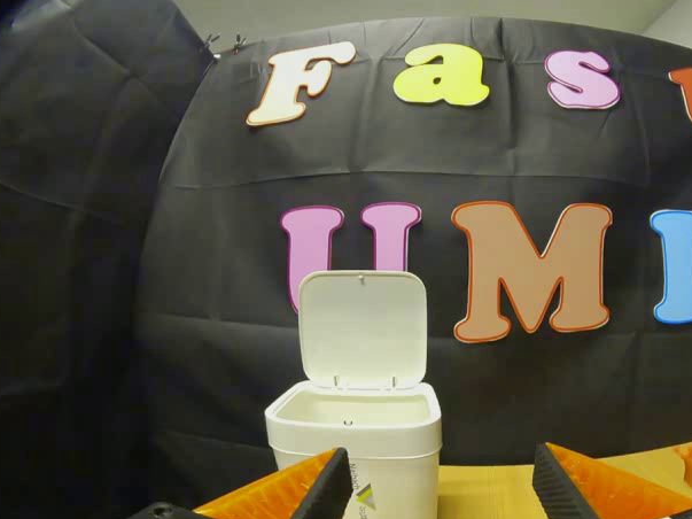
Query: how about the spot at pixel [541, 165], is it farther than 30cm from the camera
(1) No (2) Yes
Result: 2
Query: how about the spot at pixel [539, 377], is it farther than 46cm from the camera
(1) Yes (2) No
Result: 1
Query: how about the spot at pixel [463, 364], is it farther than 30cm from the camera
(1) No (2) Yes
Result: 2
